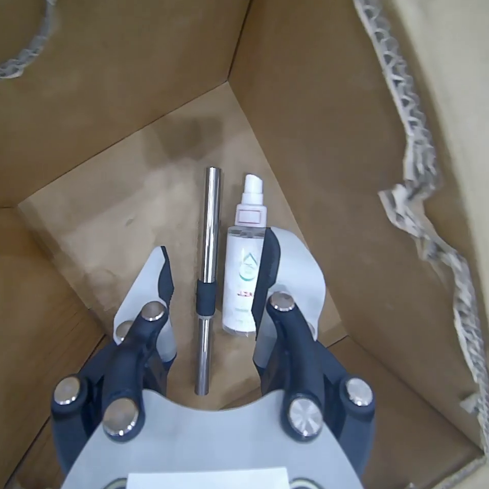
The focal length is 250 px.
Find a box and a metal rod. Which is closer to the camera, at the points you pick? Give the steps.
Box: at (339, 145), depth ≈ 12.5 cm
Metal rod: at (210, 213), depth ≈ 21.9 cm
Comparison: 12.5 < 21.9
Closer: box
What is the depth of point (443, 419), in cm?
16.3
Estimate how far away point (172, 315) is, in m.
0.248
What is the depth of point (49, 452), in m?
0.133
